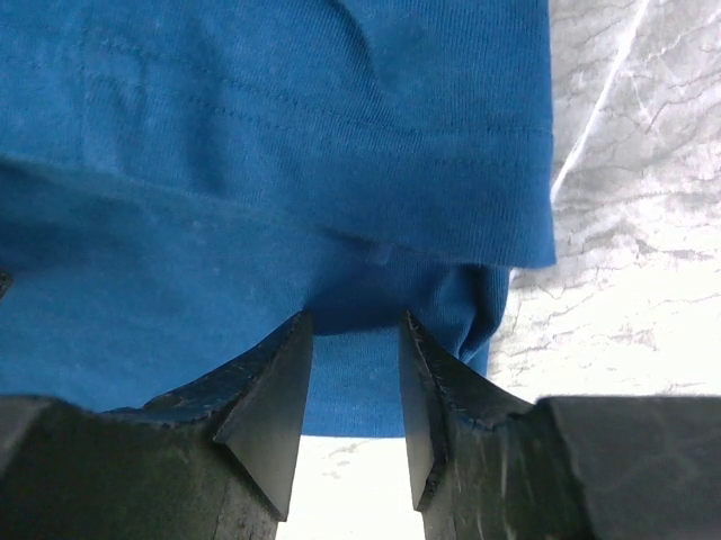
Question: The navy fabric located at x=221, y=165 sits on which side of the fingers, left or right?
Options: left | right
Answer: left

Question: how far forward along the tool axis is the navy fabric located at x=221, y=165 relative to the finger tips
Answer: 0.7 centimetres

